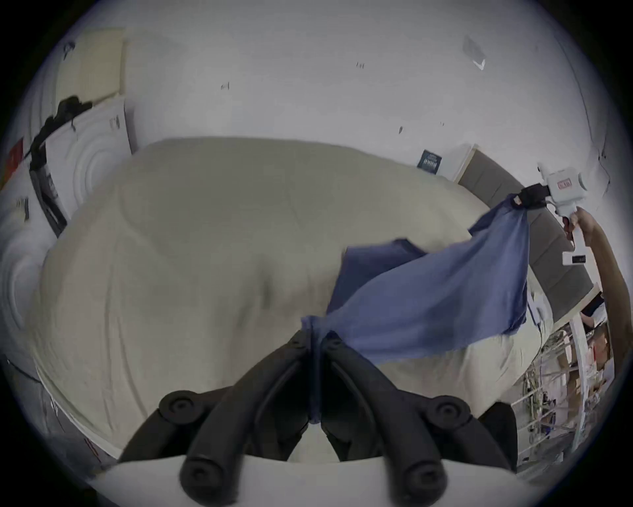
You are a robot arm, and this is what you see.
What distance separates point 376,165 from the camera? Point 376,165 sits about 80.7 centimetres away.
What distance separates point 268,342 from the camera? Point 268,342 sits about 23.6 centimetres away.
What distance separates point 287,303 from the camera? Point 287,303 sits about 27.7 centimetres away.
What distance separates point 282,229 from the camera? Point 282,229 sits about 37.2 centimetres away.
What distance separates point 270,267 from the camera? Point 270,267 sits about 31.1 centimetres away.
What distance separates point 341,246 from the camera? Point 341,246 sits about 37.5 centimetres away.
